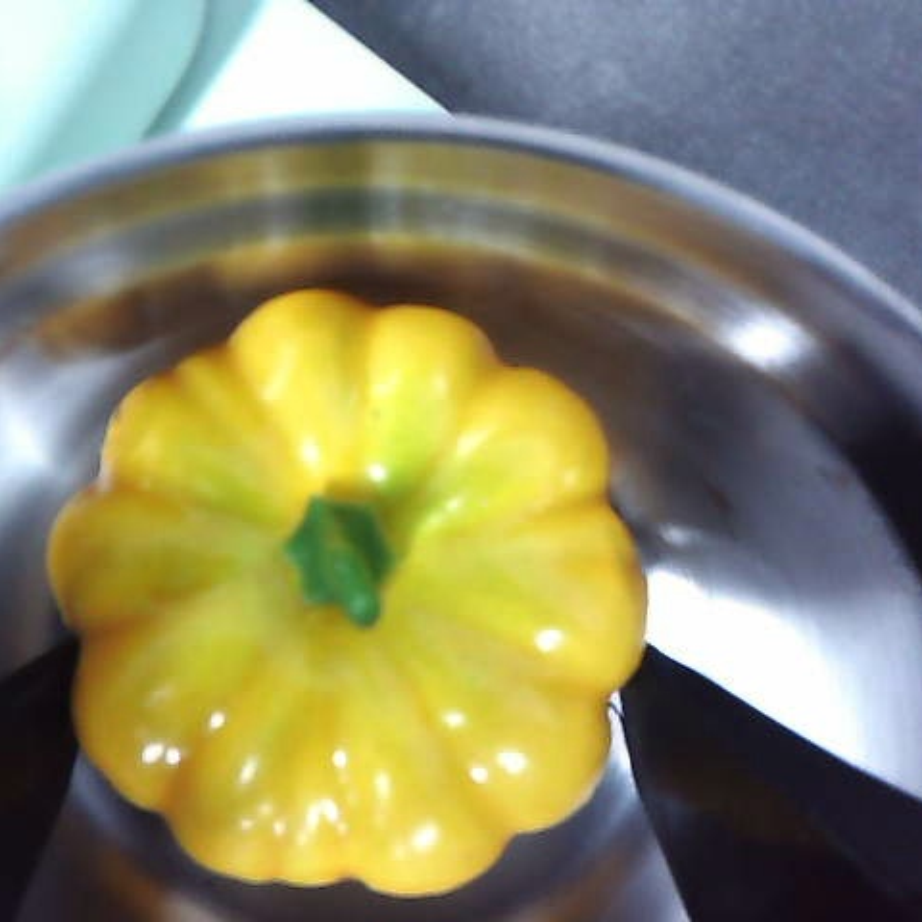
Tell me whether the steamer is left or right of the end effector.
right
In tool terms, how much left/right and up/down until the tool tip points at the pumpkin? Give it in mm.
2 to the left and 25 up
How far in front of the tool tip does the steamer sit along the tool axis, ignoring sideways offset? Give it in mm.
26
